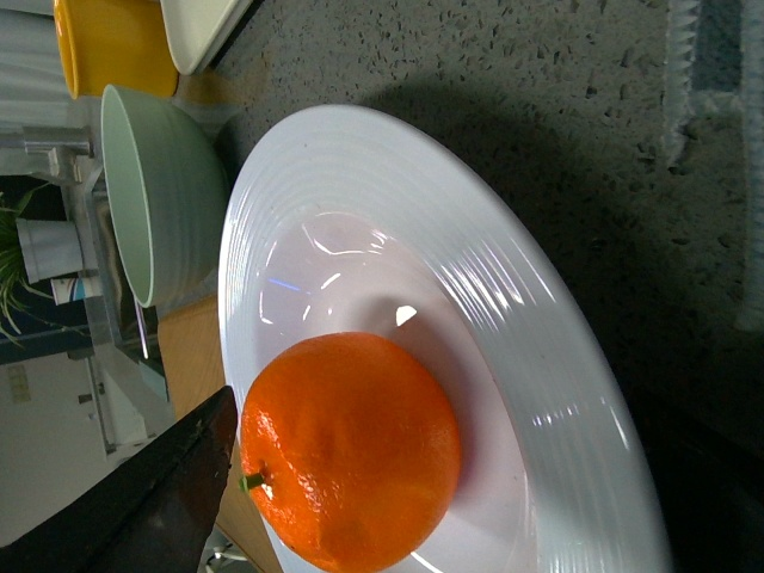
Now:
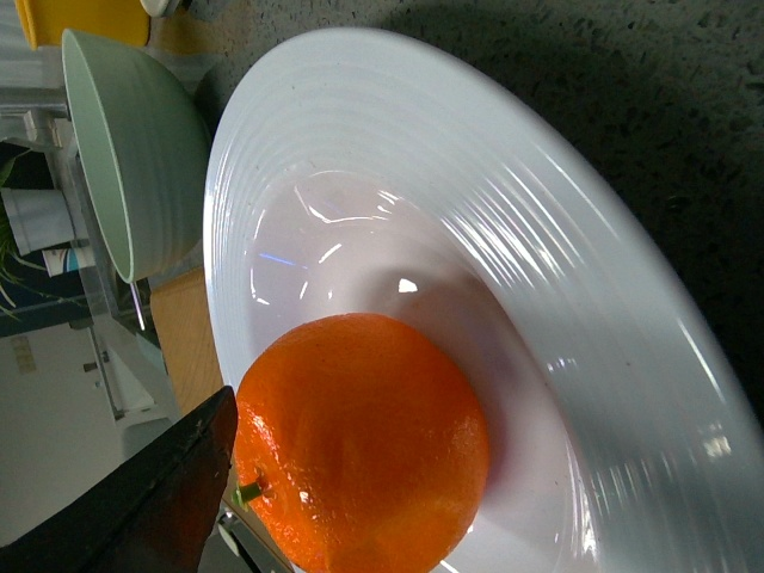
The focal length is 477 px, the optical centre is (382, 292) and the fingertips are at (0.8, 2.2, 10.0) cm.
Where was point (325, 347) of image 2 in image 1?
[323, 358]
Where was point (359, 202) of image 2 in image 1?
[356, 238]
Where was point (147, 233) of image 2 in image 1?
[168, 262]
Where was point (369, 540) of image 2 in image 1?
[354, 518]
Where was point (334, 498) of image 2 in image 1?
[326, 479]
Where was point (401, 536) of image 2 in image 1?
[382, 517]
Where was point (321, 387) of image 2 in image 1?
[319, 389]
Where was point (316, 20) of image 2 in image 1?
[326, 88]
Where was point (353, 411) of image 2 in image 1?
[346, 408]
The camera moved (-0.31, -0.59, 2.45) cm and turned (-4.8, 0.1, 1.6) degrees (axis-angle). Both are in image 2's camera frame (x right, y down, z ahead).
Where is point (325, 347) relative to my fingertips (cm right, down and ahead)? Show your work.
In image 1: (323, 358)
Lens distortion: small
Corrected for the turn = (323, 358) rotated by (4.8, -0.1, -1.6) degrees = (324, 319)
Shift in y = 319 − 347 = -28 px
Pixels from centre = 319 − 292 = 27 px
Depth = (focal length × move down − pixels from centre × move ahead) / shift = (477 × (-0.59) − 27 × 2.45) / (-28) = (-281.43 − 66.15) / (-28) = -347.58 / (-28) = 12.4 cm
Right of the camera = (x − centre x) × depth / focal length = (325 − 382) × 12.4 / 477 = -1.5 cm
Down from the camera = (y − centre y) × depth / focal length = (347 − 292) × 12.4 / 477 = 1.4 cm
Offset = (right, down, depth) − fingertips = (-1.5, 1.4, 12.4) − (0.8, 2.2, 10.0) = (-2.3, -0.8, 2.4) cm
Is that point where the fingertips would close? no
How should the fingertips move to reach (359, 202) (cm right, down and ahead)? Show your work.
In image 1: (356, 238)
Lens distortion: small
Corrected for the turn = (356, 238) rotated by (4.8, -0.1, -1.6) degrees = (353, 198)
Shift in x = 353 − 359 = -6 px, too small to triangulate
Depth ≈ 13.4 cm
Right of the camera = (x − centre x) × depth / focal length = (359 − 382) × 13.4 / 477 = -0.6 cm
Down from the camera = (y − centre y) × depth / focal length = (202 − 292) × 13.4 / 477 = -2.5 cm
Offset = (right, down, depth) − fingertips = (-0.6, -2.5, 13.4) − (0.8, 2.2, 10.0) = (-1.4, -4.7, 3.4) cm
Is that point where the fingertips would close? no
